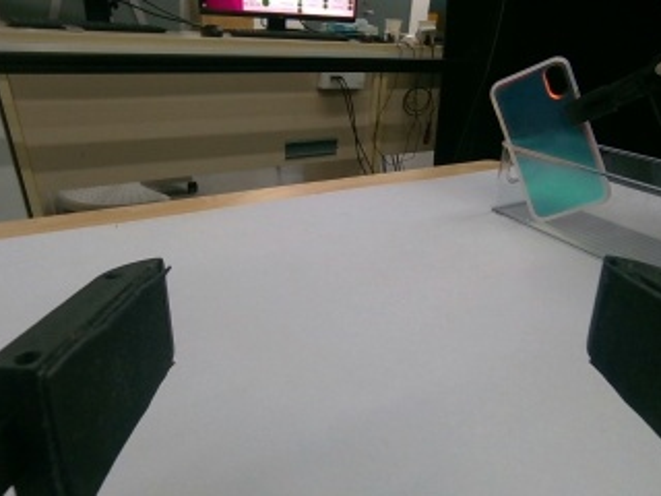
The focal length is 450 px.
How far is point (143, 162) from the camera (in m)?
1.380
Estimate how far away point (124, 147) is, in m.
1.333
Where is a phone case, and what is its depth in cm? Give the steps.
Position in the image: (550, 143)
Edge pixels: (525, 69), (573, 210)
Size in pixels = √((573 - 525)² + (210 - 69)²) = 149 px
Real size ≈ 14.3 cm
Depth = focal length · real size / size in pixels = 450 · 14.3 / 149 = 43.2 cm
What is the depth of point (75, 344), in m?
0.065
